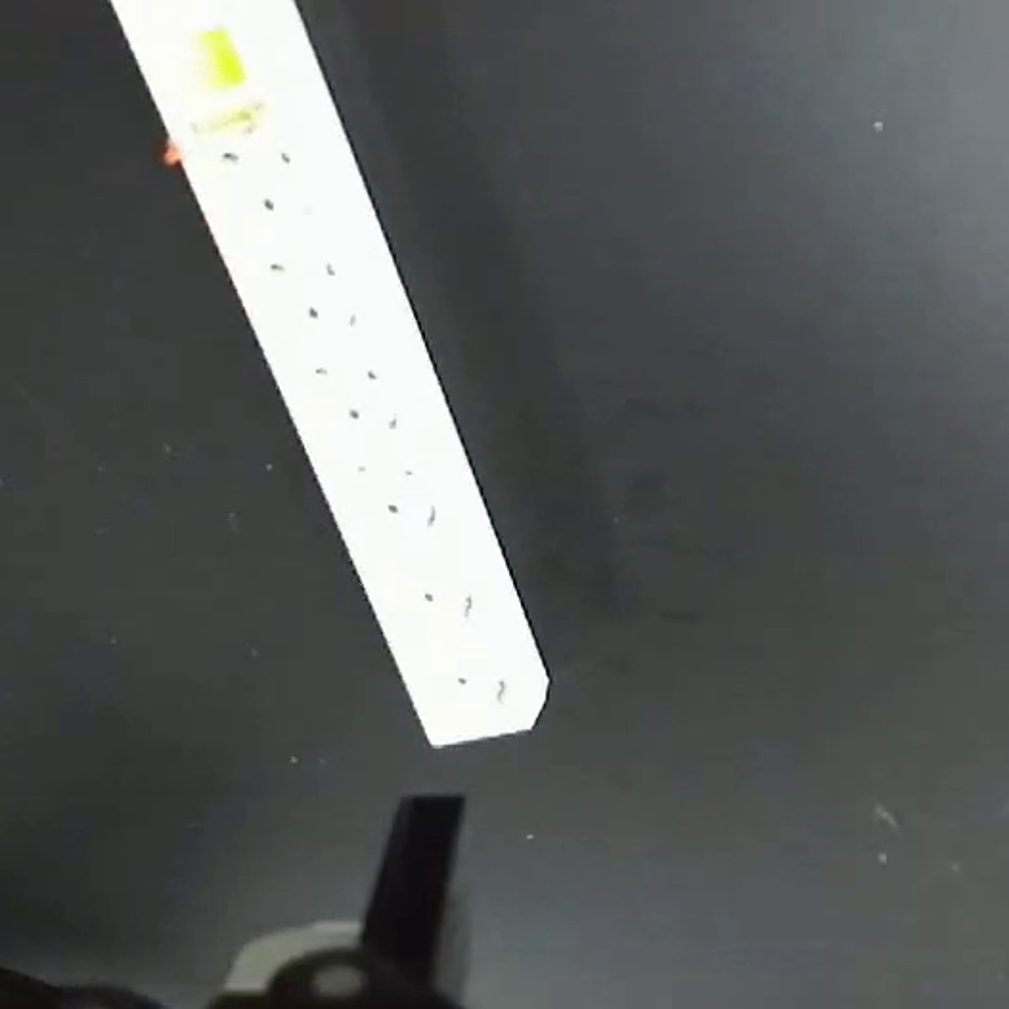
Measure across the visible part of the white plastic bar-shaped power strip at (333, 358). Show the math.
Actual span ≈ 6.1 cm
Edges: (276, 383), (417, 323)
Apparent span = √((417 - 276)² + (383 - 323)²) = 153 px
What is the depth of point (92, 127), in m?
0.543
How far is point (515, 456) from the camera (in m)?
0.591
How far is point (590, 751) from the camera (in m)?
0.665
